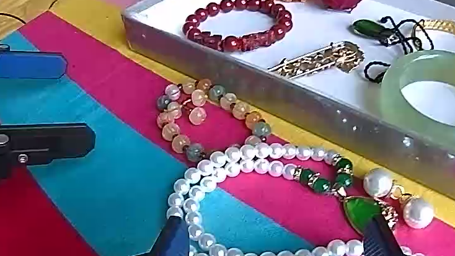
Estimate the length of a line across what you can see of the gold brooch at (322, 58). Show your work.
Actual size ≈ 5.8 cm
Edges: (274, 65), (363, 54)
Apparent size = √((363 - 274)² + (65 - 54)²) = 90 px
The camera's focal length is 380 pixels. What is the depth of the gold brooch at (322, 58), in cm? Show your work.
Depth = focal length · actual size / apparent size = 380 · 5.8 / 90 = 24.5 cm
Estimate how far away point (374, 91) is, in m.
0.224
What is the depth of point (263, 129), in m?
0.198
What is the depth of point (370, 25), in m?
0.266
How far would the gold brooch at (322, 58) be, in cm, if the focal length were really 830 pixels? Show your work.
Depth = focal length · actual size / apparent size = 830 · 5.8 / 90 = 53.5 cm
